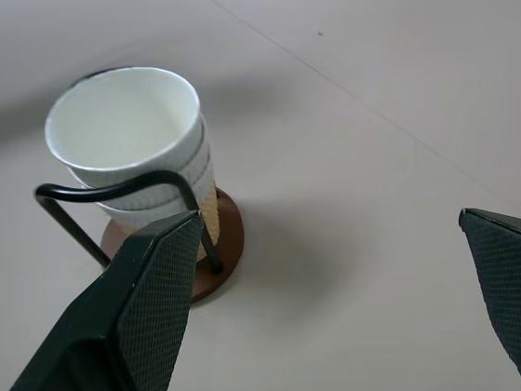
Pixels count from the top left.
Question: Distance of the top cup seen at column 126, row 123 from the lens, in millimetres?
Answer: 194

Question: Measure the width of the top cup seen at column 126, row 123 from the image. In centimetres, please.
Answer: 7.1

